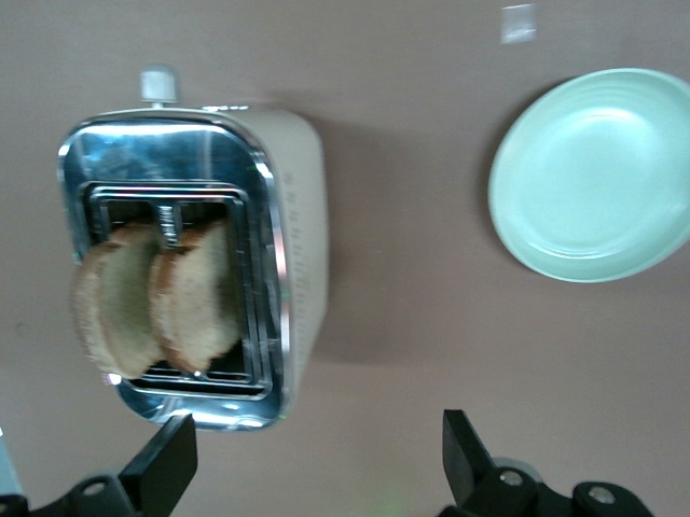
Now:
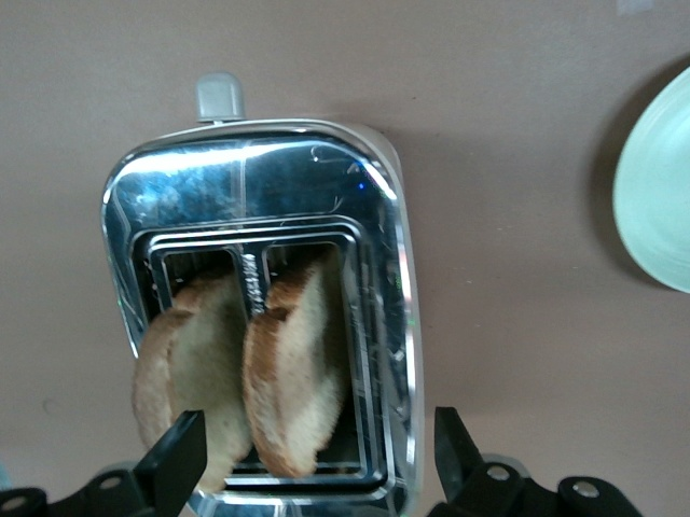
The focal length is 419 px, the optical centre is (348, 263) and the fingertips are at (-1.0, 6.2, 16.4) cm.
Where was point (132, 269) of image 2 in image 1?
[79, 209]
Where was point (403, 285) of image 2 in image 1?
[275, 239]
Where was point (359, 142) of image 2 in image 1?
[246, 133]
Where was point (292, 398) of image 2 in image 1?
[188, 312]
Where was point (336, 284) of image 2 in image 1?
[233, 235]
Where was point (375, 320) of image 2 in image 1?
[256, 263]
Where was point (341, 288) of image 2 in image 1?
[233, 237]
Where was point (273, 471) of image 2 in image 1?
[170, 363]
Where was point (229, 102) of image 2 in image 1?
[167, 89]
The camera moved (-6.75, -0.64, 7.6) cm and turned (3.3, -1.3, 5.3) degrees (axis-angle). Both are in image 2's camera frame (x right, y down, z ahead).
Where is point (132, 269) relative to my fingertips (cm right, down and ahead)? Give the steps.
Match in image 1: (79, 209)
Lens distortion: small
With the camera's turn undone = (79, 209) rotated by (-3.3, 1.3, -5.3) degrees = (91, 258)
Shift in x = 91 - 132 = -41 px
Pixels from centre = 91 - 348 = -257 px
Depth = (focal length * move right - pixels from centre * move ahead) / shift = (419 * (-6.75) - (-257) * 7.6) / (-41) = (-2828.25 - (-1953.2)) / (-41) = -875.05 / (-41) = 21.3 cm
Right of the camera = (x - centre x) * depth / focal length = (132 - 348) * 21.3 / 419 = -11.0 cm
Down from the camera = (y - centre y) * depth / focal length = (269 - 263) * 21.3 / 419 = 0.3 cm
Offset = (right, down, depth) - fingertips = (-11.0, 0.3, 21.3) - (-1.0, 6.2, 16.4) = (-10.0, -5.9, 4.9) cm
Between the fingers? no
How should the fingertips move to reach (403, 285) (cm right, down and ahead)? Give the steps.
Match in image 1: (275, 239)
Lens distortion: small
With the camera's turn undone = (275, 239) rotated by (-3.3, 1.3, -5.3) degrees = (284, 270)
Shift in x = 284 - 403 = -119 px
Pixels from centre = 284 - 348 = -64 px
Depth = (focal length * move right - pixels from centre * move ahead) / shift = (419 * (-6.75) - (-64) * 7.6) / (-119) = (-2828.25 - (-486.4)) / (-119) = -2341.85 / (-119) = 19.7 cm
Right of the camera = (x - centre x) * depth / focal length = (403 - 348) * 19.7 / 419 = 2.6 cm
Down from the camera = (y - centre y) * depth / focal length = (285 - 263) * 19.7 / 419 = 1.0 cm
Offset = (right, down, depth) - fingertips = (2.6, 1.0, 19.7) - (-1.0, 6.2, 16.4) = (3.6, -5.2, 3.3) cm
Between the fingers? no
